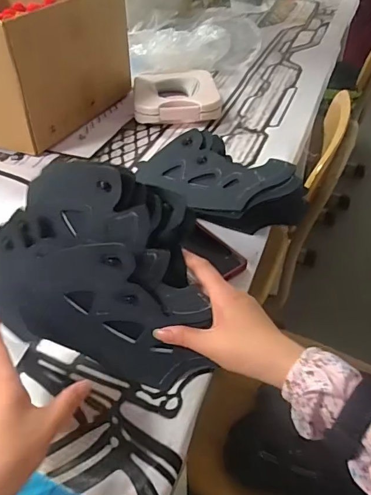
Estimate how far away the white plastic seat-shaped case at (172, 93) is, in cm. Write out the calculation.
Opposite edges: (133, 103), (220, 95)
Real size ~ 17.6 cm
Apparent size = sqrt((220 - 133)**2 + (103 - 95)**2) = 87 px
Focal length ~ 430 px
Depth = focal length * real size / apparent size = 430 * 17.6 / 87 = 87.0 cm
